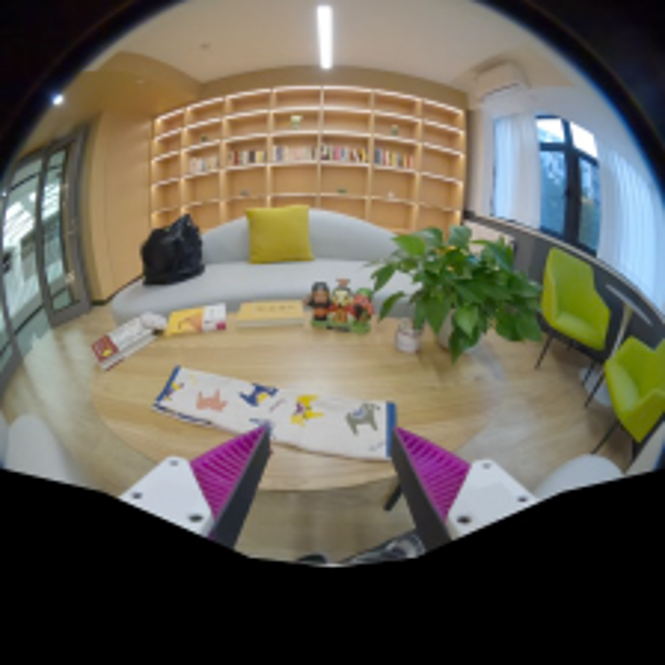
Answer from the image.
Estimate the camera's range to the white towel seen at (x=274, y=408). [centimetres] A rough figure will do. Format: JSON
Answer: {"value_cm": 48}
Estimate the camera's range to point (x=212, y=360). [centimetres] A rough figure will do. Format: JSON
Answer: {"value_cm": 60}
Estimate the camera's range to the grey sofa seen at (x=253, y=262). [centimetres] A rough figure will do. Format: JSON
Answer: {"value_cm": 151}
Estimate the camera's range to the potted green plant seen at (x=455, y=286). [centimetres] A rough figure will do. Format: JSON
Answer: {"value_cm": 49}
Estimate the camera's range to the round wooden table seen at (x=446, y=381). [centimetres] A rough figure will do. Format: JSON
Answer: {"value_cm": 58}
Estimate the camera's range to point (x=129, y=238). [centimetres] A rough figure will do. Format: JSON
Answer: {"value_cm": 208}
